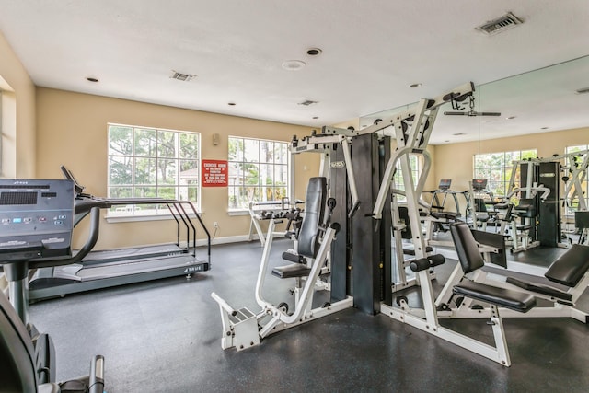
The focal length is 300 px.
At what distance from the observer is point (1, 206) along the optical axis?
1249 millimetres

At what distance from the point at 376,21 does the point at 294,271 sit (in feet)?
7.96

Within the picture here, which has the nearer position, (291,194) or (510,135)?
(510,135)

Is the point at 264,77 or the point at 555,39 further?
the point at 264,77

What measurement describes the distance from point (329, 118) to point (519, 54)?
3.77 metres

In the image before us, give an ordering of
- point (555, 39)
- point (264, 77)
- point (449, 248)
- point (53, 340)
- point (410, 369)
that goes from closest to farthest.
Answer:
point (410, 369)
point (53, 340)
point (555, 39)
point (264, 77)
point (449, 248)

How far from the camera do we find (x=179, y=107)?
227 inches

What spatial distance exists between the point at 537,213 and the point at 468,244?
13.0ft

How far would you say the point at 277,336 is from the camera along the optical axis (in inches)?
96.3

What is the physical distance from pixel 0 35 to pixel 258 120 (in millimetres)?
4358

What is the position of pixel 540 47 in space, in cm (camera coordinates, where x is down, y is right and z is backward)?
(-161, 266, -322)

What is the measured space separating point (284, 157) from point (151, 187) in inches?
122

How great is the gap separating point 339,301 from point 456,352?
1.14 metres

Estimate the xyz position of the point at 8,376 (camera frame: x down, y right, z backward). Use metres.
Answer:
(0.36, -0.57, -0.59)

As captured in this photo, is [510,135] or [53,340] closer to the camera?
[53,340]

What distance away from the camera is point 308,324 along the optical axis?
8.67 ft

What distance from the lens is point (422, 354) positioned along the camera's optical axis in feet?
7.10

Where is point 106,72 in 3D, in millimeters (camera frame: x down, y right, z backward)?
(-1652, -2502, -3963)

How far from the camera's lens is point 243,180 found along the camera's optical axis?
6727 mm

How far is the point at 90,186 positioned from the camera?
5.02 meters

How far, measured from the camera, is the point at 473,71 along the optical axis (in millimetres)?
3900

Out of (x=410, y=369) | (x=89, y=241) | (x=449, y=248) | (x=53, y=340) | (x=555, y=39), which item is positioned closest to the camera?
(x=89, y=241)

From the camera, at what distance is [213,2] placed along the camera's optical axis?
2.48m
